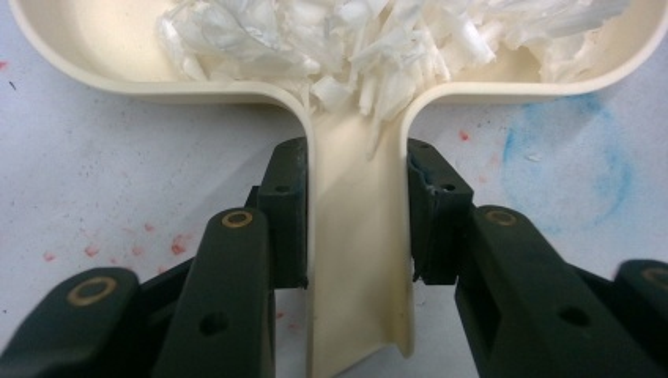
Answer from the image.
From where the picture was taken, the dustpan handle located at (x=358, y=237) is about 9.7 cm away.
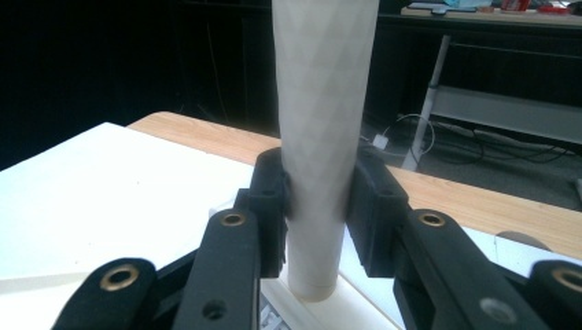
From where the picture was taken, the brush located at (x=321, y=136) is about 7.7 cm away.
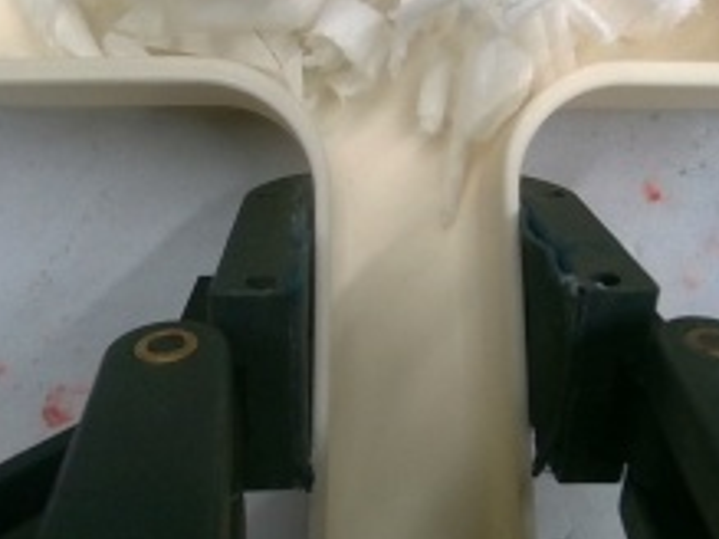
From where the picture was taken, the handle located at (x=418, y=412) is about 9.7 cm away.
